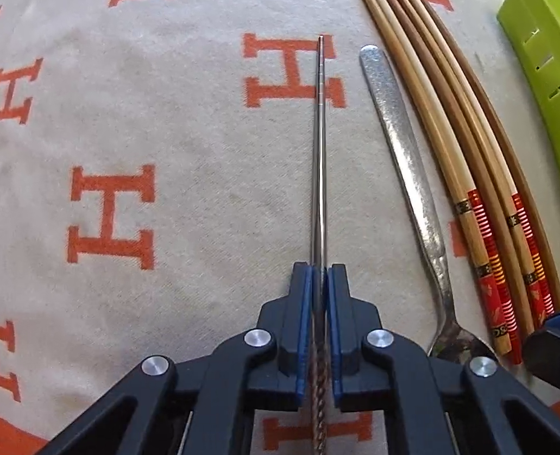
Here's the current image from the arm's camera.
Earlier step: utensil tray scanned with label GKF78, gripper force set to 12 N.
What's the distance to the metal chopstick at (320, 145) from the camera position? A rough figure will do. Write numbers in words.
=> Five inches.
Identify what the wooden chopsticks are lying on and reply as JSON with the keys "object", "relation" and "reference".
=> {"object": "wooden chopsticks", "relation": "on", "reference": "patterned cloth"}
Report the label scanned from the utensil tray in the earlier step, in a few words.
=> GKF78
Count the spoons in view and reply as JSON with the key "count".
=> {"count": 1}
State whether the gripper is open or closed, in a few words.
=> Closed, around a thin stick
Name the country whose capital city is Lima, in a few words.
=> Peru
